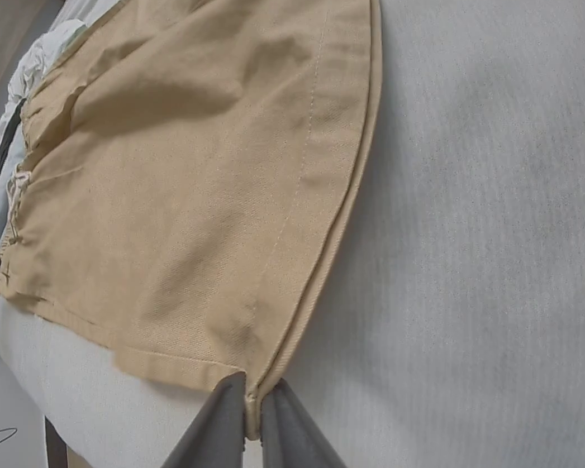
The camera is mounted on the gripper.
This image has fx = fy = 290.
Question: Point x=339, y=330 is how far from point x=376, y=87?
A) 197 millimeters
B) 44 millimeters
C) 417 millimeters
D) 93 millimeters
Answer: D

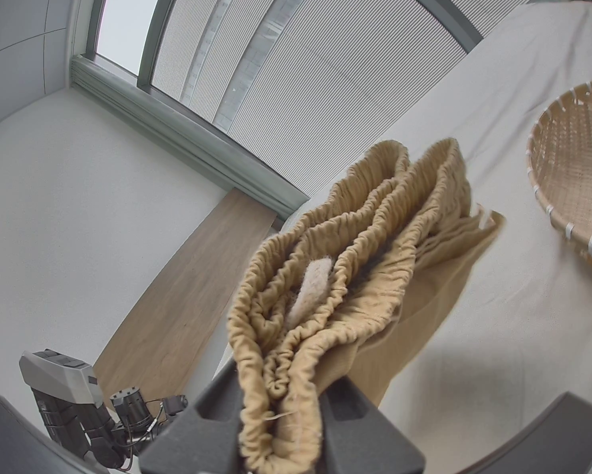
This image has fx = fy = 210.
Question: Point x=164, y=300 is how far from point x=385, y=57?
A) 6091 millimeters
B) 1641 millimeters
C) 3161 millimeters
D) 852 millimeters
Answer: B

